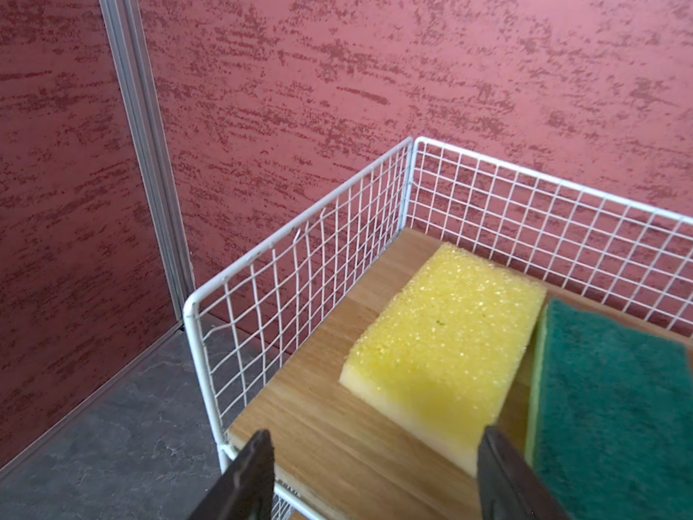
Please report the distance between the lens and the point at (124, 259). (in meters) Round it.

about 0.65 m

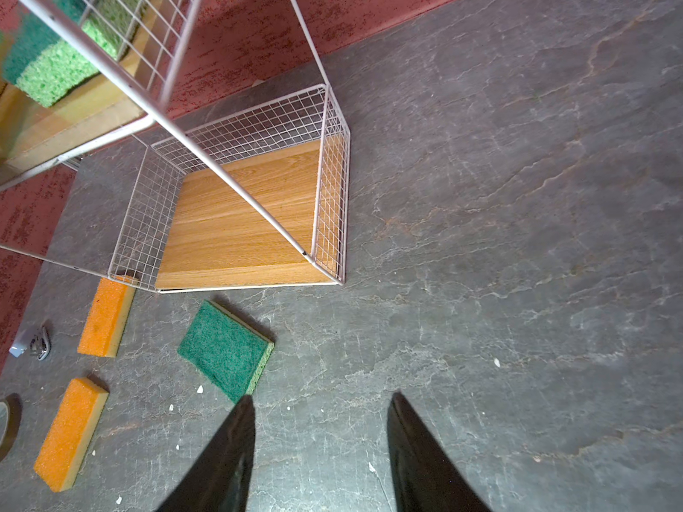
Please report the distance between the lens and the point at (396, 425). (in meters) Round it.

about 0.08 m

